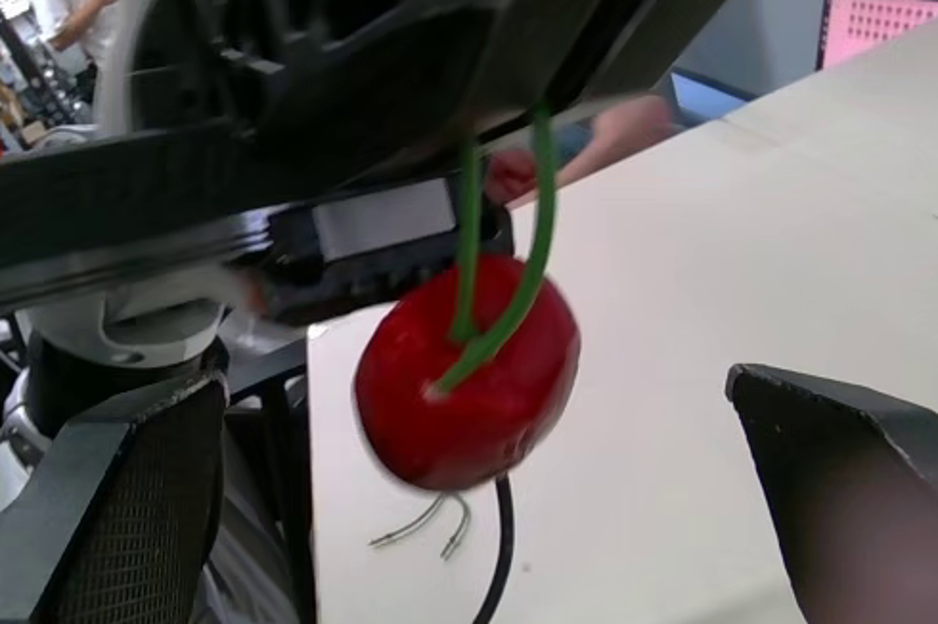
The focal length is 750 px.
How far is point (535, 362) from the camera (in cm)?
8.8
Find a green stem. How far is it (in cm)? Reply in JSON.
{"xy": [481, 349], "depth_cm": 8.6}
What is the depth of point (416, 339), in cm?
9.1
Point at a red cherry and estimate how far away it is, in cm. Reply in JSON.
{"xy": [443, 441], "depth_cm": 8.8}
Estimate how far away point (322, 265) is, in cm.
9.9
